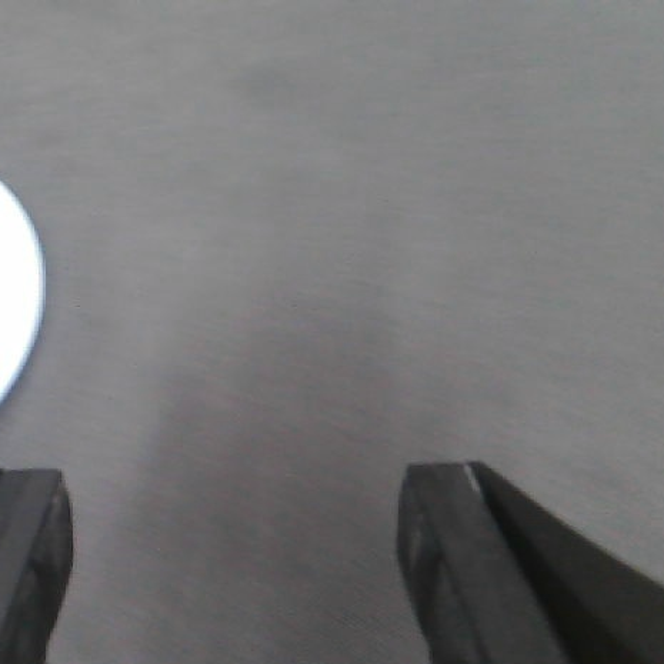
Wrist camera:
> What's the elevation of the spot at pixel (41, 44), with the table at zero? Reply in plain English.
It's 0.0 cm up.
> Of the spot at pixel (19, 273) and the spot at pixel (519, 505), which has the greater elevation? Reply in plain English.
The spot at pixel (519, 505) is higher.
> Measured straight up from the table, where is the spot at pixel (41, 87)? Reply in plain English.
Its height is 0.0 cm.
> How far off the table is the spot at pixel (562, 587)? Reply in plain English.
Its height is 22.2 cm.
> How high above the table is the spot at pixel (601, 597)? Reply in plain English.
It's 22.6 cm up.
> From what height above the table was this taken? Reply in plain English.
It's 30.7 cm up.
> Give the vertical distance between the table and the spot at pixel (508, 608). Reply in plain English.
It's 22.0 cm up.
